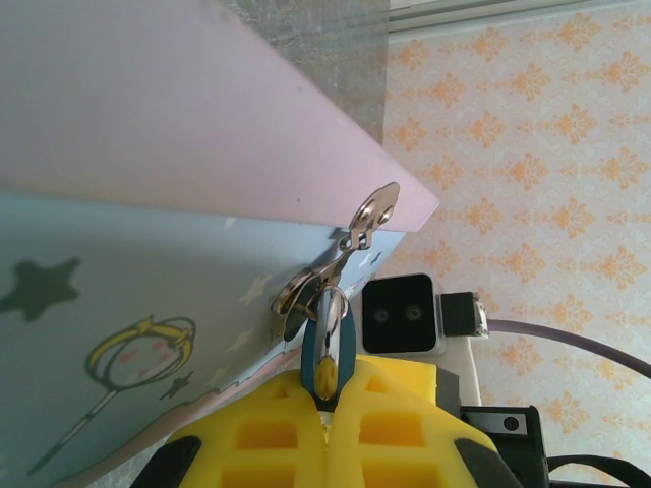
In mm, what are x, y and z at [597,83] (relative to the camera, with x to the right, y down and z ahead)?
(410, -239, 587)

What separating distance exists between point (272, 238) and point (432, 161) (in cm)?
64.5

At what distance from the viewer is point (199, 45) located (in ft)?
0.136

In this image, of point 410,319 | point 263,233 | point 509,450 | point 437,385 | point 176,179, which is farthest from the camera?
point 410,319

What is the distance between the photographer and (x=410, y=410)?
0.236 feet

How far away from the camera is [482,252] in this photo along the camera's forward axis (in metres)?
0.631

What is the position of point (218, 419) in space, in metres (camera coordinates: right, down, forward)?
(-0.018, 0.030, 0.069)

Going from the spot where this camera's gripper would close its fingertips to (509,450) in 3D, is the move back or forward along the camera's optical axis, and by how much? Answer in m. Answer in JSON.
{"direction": "forward", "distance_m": 0.072}

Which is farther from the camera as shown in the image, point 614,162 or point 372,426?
point 614,162

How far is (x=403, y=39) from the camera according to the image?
27.70 inches

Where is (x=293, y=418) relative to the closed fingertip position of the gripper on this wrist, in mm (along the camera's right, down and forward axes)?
(-6, -4, -23)

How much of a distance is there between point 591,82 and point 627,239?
0.780 feet

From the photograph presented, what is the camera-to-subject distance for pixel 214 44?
42 mm

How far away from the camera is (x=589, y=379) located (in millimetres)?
567

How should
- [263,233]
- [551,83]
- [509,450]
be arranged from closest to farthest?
[263,233] < [509,450] < [551,83]

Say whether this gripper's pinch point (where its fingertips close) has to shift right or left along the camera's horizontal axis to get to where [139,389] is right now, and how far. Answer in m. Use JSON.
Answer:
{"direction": "left", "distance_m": 0.032}

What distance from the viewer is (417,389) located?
0.127 meters

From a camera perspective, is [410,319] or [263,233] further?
[410,319]

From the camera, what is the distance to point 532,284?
0.602 m

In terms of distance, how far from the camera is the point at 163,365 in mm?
69

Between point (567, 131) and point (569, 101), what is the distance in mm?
47

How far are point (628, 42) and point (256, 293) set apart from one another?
73.9cm

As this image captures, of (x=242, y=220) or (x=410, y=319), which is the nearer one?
(x=242, y=220)

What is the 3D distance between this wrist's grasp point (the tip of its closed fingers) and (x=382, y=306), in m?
0.128

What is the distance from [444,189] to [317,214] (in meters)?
0.623

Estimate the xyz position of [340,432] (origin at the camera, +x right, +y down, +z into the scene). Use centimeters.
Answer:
(0.3, 3.1, 6.5)
